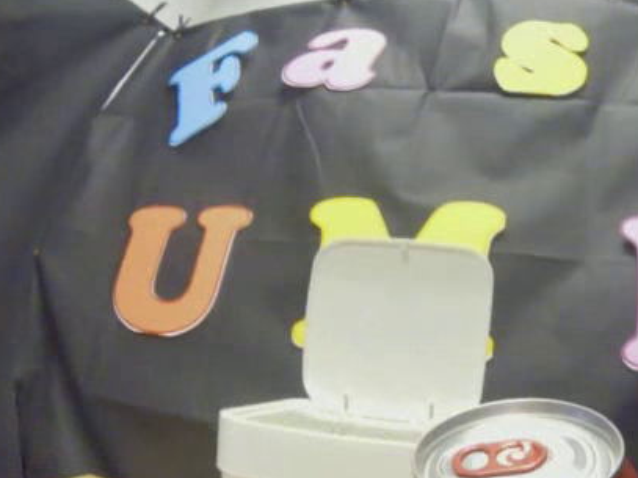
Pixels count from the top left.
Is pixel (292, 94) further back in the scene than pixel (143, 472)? yes
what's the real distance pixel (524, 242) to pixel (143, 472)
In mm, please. 909 millimetres
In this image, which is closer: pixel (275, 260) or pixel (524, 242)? pixel (524, 242)
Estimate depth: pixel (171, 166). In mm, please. 1168 millimetres
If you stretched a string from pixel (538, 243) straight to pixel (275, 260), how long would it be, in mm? 480 millimetres
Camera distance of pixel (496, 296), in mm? 780 millimetres
